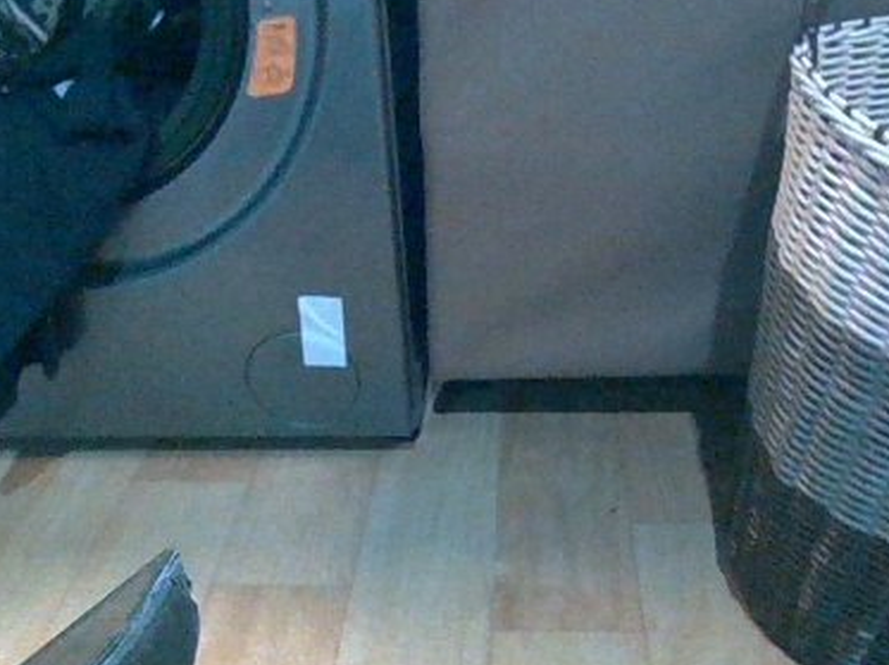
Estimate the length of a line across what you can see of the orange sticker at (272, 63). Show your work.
Physical size ≈ 6.1 cm
Edges: (272, 17), (272, 96)
Apparent size = 96 - 17 = 79 px
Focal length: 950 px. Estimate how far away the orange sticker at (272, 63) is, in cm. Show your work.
Distance from the camera = focal length * physical size / apparent size = 950 * 6.1 / 79 = 73.4 cm
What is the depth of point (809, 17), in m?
0.690
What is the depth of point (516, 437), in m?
0.993
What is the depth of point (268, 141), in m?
0.786
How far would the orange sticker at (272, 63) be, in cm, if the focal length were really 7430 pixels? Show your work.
Distance from the camera = focal length * physical size / apparent size = 7430 * 6.1 / 79 = 573.7 cm
